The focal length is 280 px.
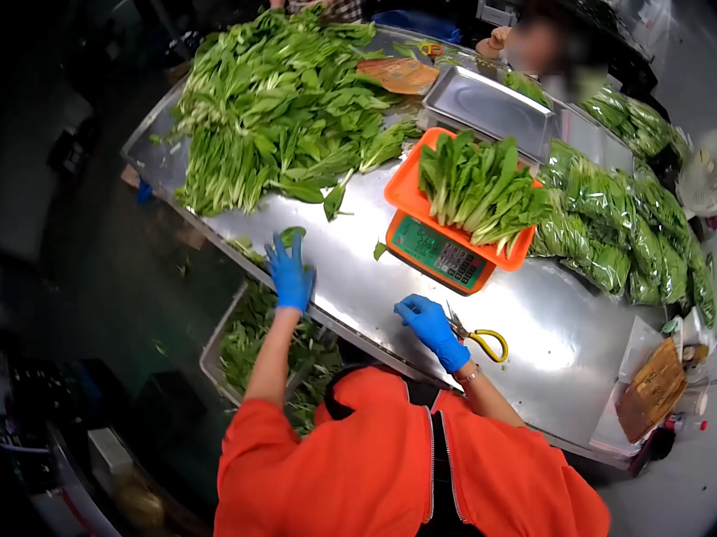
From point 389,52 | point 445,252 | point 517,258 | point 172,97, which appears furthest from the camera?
point 172,97

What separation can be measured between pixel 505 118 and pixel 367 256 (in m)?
0.521

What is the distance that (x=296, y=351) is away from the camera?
1.062m

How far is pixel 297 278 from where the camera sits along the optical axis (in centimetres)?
54.0

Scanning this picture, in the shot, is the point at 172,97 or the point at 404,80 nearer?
the point at 404,80

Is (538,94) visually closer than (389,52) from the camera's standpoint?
Yes

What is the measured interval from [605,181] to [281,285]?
780mm

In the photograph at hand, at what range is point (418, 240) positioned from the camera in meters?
0.555

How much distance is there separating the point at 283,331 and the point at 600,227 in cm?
76.5

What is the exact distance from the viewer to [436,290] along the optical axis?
0.576m

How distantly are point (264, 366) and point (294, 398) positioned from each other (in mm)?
1026

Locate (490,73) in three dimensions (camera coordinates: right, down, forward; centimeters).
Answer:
(47.8, -73.8, 75.1)

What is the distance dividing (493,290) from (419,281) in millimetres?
171

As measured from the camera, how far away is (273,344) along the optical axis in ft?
1.471

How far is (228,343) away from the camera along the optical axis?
1.147 m

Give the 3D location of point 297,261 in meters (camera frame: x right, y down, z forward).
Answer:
(-0.124, -0.014, 0.550)

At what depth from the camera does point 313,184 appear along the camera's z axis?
0.639 m

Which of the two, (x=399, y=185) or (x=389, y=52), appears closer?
(x=399, y=185)

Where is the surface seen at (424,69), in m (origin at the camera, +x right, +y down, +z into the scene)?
(0.210, -0.682, 0.743)

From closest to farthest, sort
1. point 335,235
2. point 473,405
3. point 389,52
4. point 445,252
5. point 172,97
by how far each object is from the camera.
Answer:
point 473,405 → point 445,252 → point 335,235 → point 389,52 → point 172,97

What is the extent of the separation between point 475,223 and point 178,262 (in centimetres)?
186.3

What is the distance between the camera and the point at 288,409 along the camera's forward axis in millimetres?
1331

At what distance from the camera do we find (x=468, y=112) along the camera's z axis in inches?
22.89
